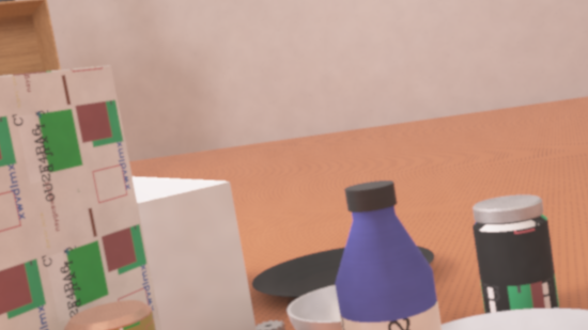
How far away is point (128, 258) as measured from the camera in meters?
0.564

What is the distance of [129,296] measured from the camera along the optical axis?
22.14 inches

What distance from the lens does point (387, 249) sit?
1.479 ft

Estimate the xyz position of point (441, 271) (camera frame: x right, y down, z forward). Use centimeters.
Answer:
(17.8, 12.9, 94.3)

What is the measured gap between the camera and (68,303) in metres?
0.518

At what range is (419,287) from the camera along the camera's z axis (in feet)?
1.474

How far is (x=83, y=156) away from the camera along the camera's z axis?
538 mm

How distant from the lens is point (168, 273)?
72.6cm

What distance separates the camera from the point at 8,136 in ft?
1.610

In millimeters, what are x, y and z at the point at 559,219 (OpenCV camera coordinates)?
(380, 78, 1110)

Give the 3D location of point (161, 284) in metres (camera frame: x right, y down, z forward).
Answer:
(-0.121, 0.110, 0.722)

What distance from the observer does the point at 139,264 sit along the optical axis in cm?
57.2
